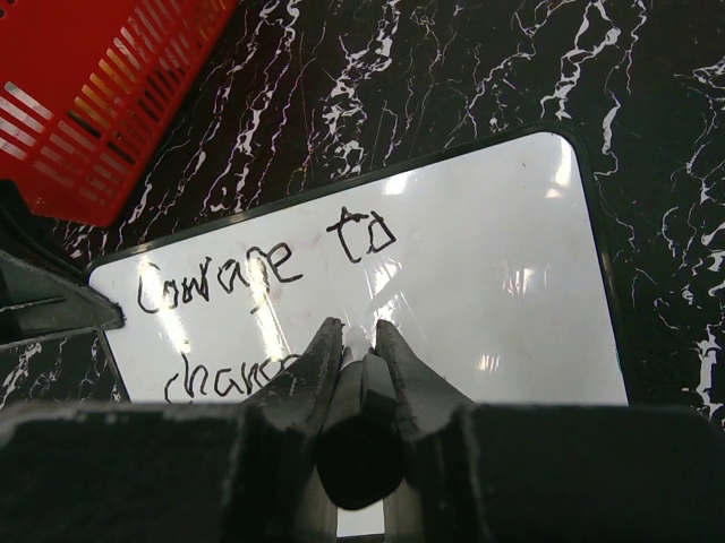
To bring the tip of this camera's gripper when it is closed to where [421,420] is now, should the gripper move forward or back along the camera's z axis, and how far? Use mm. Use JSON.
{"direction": "back", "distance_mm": 72}

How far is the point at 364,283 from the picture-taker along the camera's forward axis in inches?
9.38

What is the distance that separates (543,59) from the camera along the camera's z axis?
40.7 cm

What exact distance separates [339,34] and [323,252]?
0.38 m

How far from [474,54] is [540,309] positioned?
0.32 metres

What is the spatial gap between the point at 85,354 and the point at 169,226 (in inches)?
5.94

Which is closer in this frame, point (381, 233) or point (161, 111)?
point (381, 233)

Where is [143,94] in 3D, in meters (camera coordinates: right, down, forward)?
(-0.249, -0.202, 0.488)

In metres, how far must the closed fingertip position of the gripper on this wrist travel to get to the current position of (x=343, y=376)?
0.04

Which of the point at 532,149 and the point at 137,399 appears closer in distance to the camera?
the point at 532,149

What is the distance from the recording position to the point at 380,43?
485 millimetres

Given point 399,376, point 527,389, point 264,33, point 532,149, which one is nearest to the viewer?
point 399,376

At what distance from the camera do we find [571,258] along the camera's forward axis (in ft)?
0.70

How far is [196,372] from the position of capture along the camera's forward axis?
0.890 feet

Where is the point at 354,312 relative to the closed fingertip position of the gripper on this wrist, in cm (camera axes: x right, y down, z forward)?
(-0.5, 0.0, 9.3)

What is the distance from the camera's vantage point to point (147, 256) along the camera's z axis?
26.3 centimetres

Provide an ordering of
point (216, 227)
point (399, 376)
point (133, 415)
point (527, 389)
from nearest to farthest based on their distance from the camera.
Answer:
point (133, 415) < point (399, 376) < point (527, 389) < point (216, 227)

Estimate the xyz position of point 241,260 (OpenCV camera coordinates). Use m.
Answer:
(-0.071, -0.009, 0.251)

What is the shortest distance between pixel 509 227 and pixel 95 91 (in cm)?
43.3

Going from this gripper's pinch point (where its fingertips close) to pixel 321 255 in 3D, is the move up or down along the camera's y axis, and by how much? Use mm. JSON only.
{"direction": "up", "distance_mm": 31}

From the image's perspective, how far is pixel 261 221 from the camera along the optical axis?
0.24 meters

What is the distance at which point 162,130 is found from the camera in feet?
1.72

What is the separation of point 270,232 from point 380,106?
0.26 meters

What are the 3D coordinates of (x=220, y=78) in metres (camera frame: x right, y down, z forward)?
(-0.183, -0.246, 0.548)

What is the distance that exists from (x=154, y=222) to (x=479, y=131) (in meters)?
0.35

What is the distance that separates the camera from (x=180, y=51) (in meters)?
0.52

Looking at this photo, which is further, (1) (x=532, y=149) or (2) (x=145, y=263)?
(2) (x=145, y=263)
